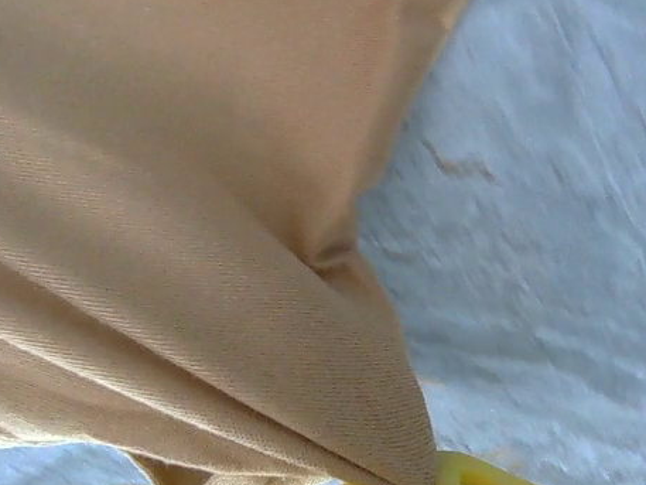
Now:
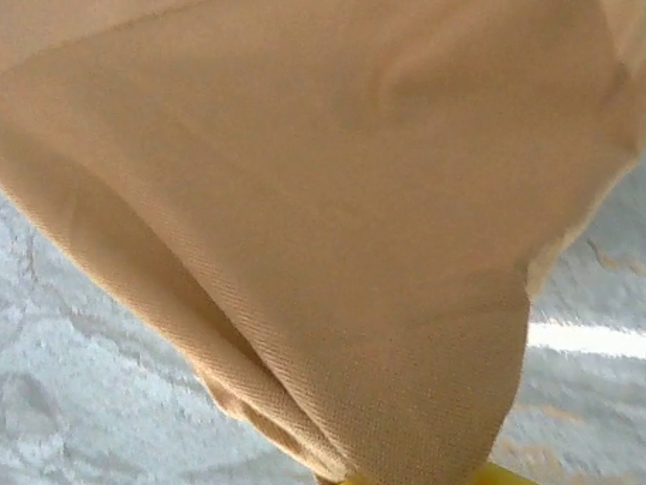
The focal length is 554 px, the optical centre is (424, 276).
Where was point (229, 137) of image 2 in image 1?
out of view
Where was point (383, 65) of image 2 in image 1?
out of view
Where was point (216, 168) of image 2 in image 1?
out of view
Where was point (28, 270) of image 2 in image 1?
out of view
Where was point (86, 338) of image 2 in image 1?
out of view
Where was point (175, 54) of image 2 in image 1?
out of view
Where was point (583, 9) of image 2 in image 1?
out of view
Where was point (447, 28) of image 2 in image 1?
out of view
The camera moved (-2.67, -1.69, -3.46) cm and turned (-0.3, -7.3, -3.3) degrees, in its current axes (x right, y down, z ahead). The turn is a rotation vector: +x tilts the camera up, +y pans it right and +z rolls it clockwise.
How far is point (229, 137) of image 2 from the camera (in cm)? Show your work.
Same point in image 1: out of view, so can't triangulate
Depth ~ 14.1 cm
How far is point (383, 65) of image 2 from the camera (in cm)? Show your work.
Same point in image 1: out of view, so can't triangulate
Depth ~ 13.0 cm
